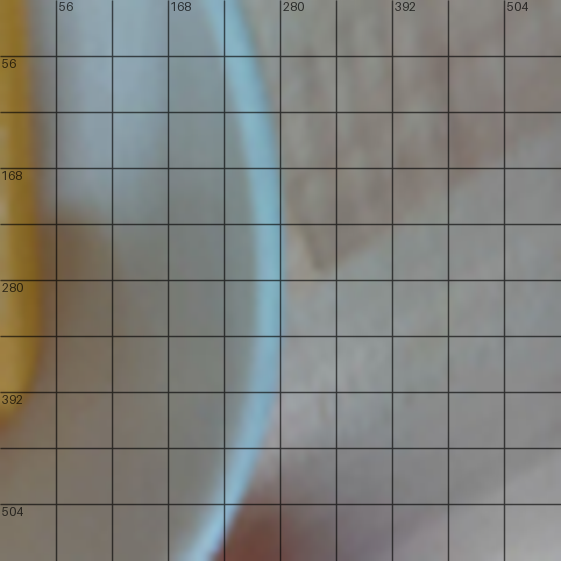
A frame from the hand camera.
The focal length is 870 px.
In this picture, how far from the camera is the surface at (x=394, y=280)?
The surface at (x=394, y=280) sits about 15.4 centimetres away.

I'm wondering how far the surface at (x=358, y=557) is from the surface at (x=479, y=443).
Looks like 3.6 centimetres.

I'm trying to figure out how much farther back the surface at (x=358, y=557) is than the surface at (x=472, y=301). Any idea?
About 4.0 centimetres further away.

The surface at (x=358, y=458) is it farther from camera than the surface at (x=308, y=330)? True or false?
True.

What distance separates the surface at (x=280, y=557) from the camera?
Looks like 19.5 centimetres.

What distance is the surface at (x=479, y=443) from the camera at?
Close to 18.6 centimetres.

